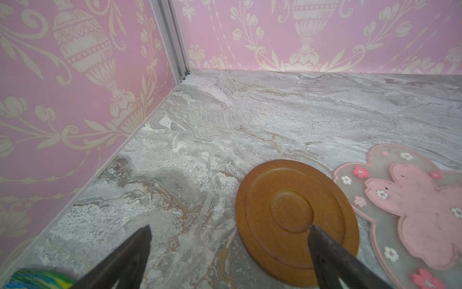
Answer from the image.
fingertips to the flower-shaped coaster at x=406, y=196 along approach axis: 2.3 inches.
the brown wooden disc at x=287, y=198 left-right offset relative to the gripper: 2.4 inches right.
distance camera to the pink flower at x=361, y=172: 7.2 inches.
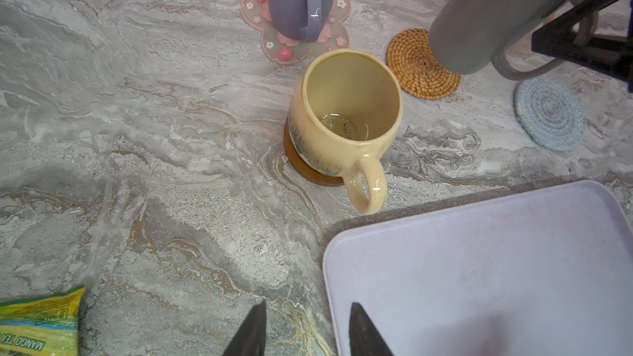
fingertips to the rattan coaster at x=426, y=81 along approach axis: 11.0 inches.
the tray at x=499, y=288 left-right offset relative to the gripper: 8.3 inches right.
distance camera to the tray: 10.3 inches.
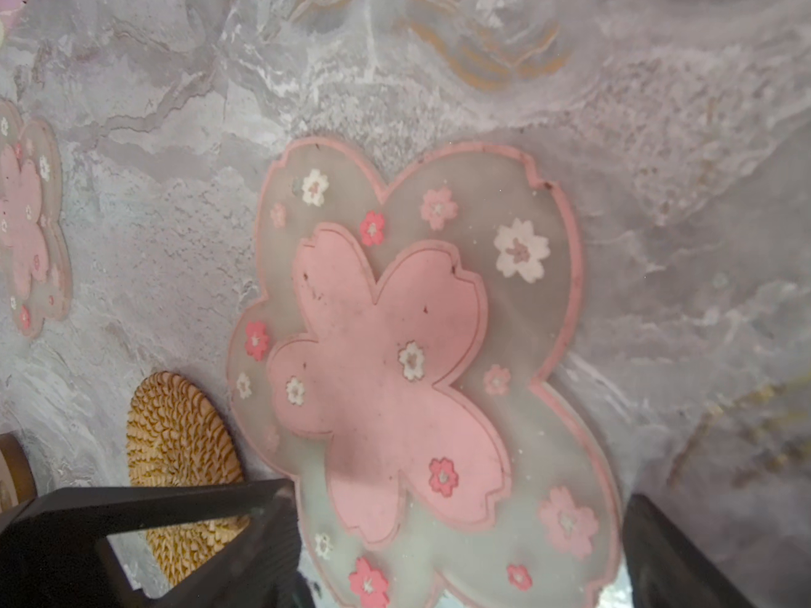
fingertips to the pink flower coaster at x=398, y=348 along approach axis: 1.7 inches.
the pink flower coaster at x=398, y=348 left-right offset relative to the gripper: 0.7 inches left.
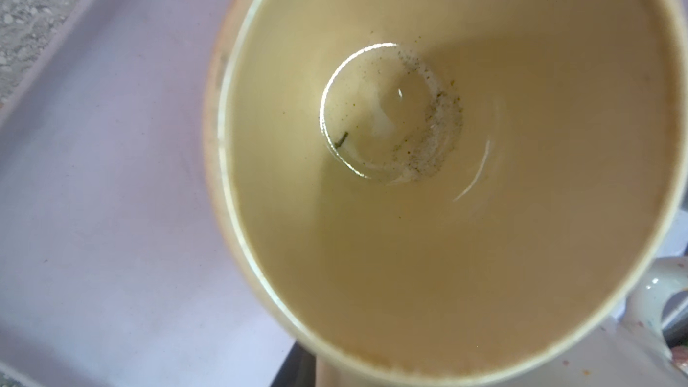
fingertips to the tray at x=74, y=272 along approach axis: 1.7 inches.
the tray left-right offset relative to the gripper: 4.8 inches left.
